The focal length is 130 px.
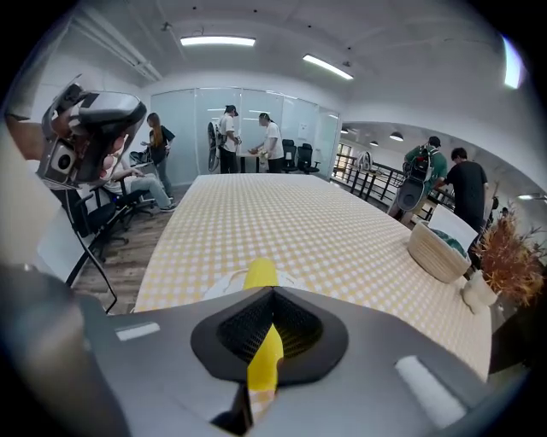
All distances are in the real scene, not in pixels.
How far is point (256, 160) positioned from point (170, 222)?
3.206 meters

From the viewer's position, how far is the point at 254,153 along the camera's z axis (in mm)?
2638

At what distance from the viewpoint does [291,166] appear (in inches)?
135.76

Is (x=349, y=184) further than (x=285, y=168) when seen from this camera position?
Yes

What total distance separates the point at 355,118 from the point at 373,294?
189.43 inches

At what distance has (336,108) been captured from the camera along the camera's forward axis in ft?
9.874

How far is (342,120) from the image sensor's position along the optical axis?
3274 mm

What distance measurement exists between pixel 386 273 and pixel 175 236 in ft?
1.548

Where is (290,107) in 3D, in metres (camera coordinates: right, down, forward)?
(0.428, -2.958, 2.736)

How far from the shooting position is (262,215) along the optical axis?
0.374m

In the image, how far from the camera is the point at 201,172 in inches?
111.92

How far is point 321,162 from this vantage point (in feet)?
13.104

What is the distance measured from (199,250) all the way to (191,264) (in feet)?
0.119

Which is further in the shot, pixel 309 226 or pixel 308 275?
pixel 309 226

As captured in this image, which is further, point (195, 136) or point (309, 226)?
point (195, 136)

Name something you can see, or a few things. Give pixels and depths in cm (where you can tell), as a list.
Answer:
- cob [260, 272]
- basket [437, 251]
- dried plant [513, 256]
- white plate [224, 286]: 17.6 cm

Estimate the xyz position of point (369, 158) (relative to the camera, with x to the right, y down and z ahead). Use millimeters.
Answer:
(1998, -1300, 2173)

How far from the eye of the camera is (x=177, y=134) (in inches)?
86.23
